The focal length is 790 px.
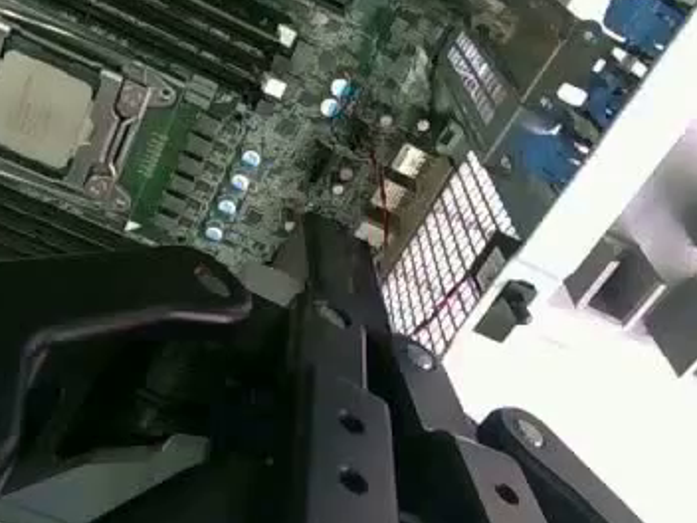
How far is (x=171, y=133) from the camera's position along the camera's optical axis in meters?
0.344

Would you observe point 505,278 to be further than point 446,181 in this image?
No

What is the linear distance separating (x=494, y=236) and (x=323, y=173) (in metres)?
0.138

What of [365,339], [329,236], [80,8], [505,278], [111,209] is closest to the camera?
[365,339]

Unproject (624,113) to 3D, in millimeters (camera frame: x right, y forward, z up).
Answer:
(64, 192, 34)

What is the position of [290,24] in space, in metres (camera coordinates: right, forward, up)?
(-0.024, 0.324, 0.096)

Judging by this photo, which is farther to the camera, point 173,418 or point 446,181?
point 446,181

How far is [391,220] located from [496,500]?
261mm

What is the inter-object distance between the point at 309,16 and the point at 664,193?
7.36 inches

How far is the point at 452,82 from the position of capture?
0.303 m

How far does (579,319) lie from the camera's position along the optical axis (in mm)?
424

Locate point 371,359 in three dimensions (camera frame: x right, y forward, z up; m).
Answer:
(0.003, 0.127, -0.016)

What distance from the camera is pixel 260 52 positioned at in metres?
0.326

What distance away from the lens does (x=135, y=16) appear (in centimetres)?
31.8

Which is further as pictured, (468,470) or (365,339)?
(365,339)

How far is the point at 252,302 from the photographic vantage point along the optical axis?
0.123 m

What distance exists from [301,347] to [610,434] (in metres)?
0.401

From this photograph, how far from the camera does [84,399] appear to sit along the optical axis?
0.096 m

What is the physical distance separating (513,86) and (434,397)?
0.489 feet

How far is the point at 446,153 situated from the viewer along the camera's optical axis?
1.080ft

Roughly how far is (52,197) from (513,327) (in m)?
0.231

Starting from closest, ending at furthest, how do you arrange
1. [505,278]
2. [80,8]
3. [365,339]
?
[365,339], [505,278], [80,8]

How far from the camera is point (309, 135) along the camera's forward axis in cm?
34.9
